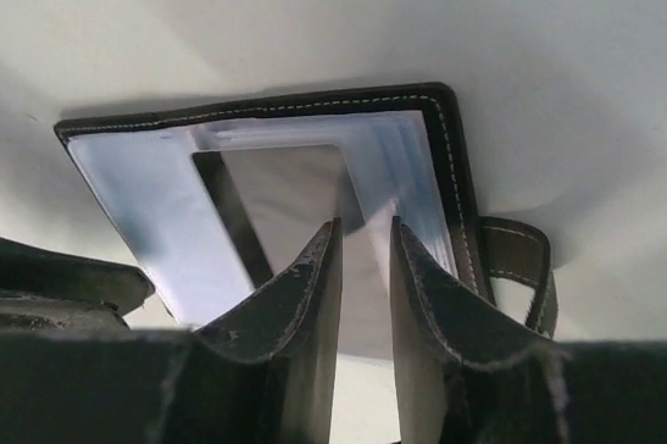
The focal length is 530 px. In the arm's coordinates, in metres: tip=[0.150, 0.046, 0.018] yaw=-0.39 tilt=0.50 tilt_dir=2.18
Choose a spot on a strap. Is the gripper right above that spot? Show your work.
Strap: at (522, 260)
Where the gripper would land: (374, 220)
Error right in the picture ~ 0.043 m
Error up in the picture ~ -0.002 m
Picture right, in the arm's axes = (cos(yaw), sin(yaw)) = (cos(-0.39), sin(-0.39)) = (0.925, -0.380)
Picture up, in the arm's axes = (-sin(yaw), cos(yaw)) = (0.380, 0.925)
Move = error right * picture right + error up * picture up = 0.043 * (0.925, -0.380) + (-0.002) * (0.380, 0.925) = (0.039, -0.018) m
Target = tip + move = (0.150, 0.046) + (0.039, -0.018) = (0.189, 0.028) m
Length of the move = sqrt(0.039**2 + (-0.018)**2) = 0.043 m
Lined up (within 0.02 m)? 0.043 >= 0.02, so no
